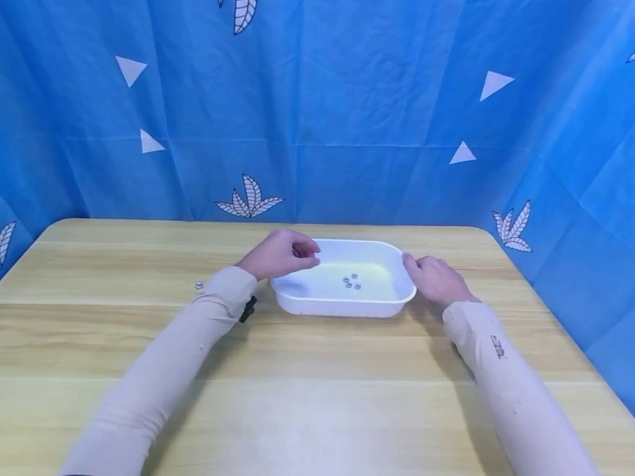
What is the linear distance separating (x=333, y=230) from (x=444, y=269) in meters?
0.271

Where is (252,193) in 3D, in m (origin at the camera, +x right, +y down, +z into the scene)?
(-0.140, -0.106, 0.745)

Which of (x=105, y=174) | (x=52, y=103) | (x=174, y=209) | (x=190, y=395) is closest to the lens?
(x=190, y=395)

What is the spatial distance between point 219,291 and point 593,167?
0.583 m

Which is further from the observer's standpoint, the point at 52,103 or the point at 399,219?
the point at 399,219

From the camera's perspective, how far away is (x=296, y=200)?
0.758 metres

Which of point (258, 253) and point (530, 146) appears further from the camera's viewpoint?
point (530, 146)

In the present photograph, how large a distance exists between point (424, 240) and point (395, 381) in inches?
14.92

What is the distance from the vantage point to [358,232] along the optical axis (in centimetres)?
79.7

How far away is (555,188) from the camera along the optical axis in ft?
2.096

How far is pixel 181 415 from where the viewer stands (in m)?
0.454

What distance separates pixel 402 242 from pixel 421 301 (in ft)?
0.604

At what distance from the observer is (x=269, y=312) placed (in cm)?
59.9

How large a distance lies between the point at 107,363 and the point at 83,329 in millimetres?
85

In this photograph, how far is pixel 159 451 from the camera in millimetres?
421

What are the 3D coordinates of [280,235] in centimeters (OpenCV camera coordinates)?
(-5.7, -0.5, 53.3)

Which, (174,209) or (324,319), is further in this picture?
(174,209)

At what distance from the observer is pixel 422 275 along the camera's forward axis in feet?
1.965

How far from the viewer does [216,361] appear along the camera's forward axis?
1.728ft

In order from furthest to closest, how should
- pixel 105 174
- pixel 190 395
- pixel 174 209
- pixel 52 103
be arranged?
pixel 174 209 → pixel 105 174 → pixel 52 103 → pixel 190 395

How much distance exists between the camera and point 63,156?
65.7 centimetres

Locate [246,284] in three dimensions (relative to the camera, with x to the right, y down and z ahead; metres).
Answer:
(-0.095, 0.069, 0.464)

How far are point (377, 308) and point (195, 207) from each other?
461 mm
